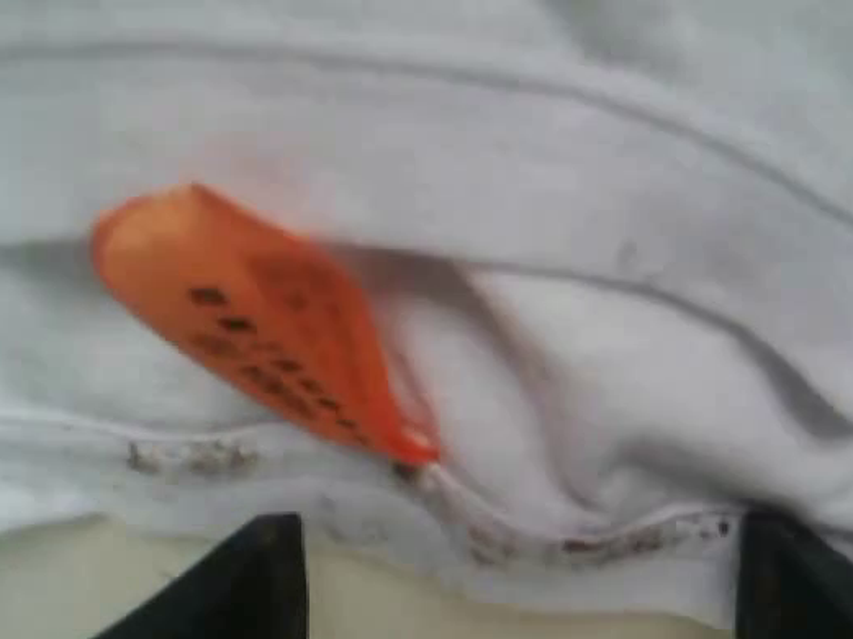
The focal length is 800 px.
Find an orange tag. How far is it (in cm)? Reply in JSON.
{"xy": [251, 302], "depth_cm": 6.7}
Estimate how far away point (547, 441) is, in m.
0.092
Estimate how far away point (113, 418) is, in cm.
9.7
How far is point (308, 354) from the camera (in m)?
0.073
